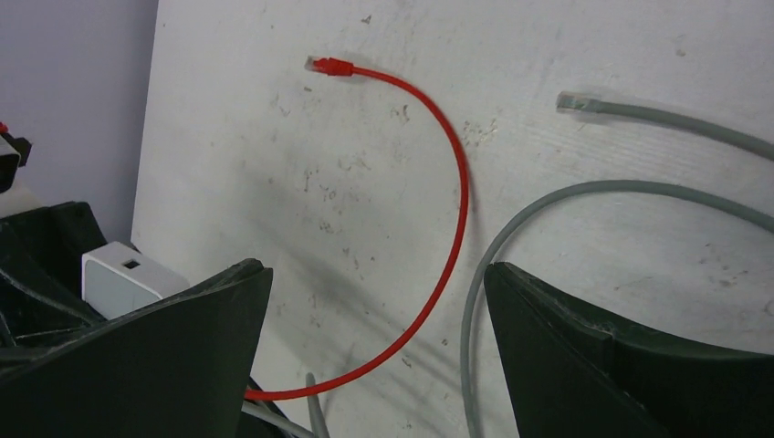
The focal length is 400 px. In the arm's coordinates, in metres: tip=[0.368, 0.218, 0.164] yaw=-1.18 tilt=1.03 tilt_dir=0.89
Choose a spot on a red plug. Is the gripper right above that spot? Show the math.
Red plug: at (329, 66)
Where the gripper would land: (522, 241)
Gap right in the picture ≈ -0.174 m
Gap up in the picture ≈ 0.154 m
Picture right, in the arm's axes = (cos(yaw), sin(yaw)) = (cos(-1.18), sin(-1.18)) = (0.381, -0.925)
Picture up, in the arm's axes = (-sin(yaw), cos(yaw)) = (0.925, 0.381)
Move = gap right × picture right + gap up × picture up = -0.174 × (0.381, -0.925) + 0.154 × (0.925, 0.381) = (0.076, 0.220) m
New position = tip + move = (0.368, 0.218) + (0.076, 0.220) = (0.444, 0.438) m
Length of the move = √(0.076² + 0.220²) = 0.233 m
Lined up (within 0.02 m)? 0.233 ≥ 0.02, so no
